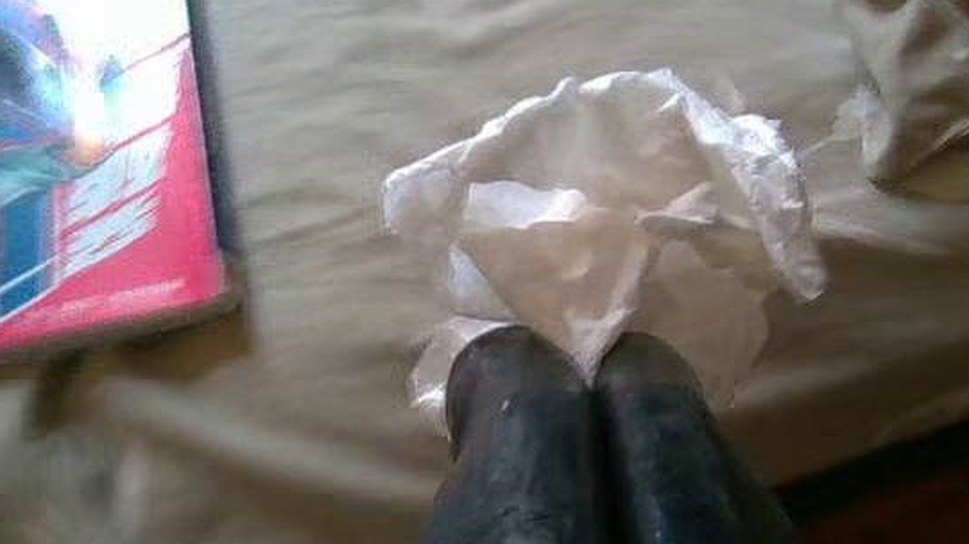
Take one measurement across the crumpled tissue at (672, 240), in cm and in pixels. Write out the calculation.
Real span ~ 5.3 cm
Opposite edges: (430, 251), (811, 234)
Span in pixels = sqrt((811 - 430)**2 + (251 - 234)**2) = 381 px
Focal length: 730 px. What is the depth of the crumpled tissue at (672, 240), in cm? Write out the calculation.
Depth = focal length * real span / span in pixels = 730 * 5.3 / 381 = 10.2 cm
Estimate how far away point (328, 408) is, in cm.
24.2
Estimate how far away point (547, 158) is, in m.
0.101
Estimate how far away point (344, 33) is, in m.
0.292
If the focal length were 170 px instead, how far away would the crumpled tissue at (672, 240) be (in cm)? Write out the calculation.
Depth = focal length * real span / span in pixels = 170 * 5.3 / 381 = 2.4 cm
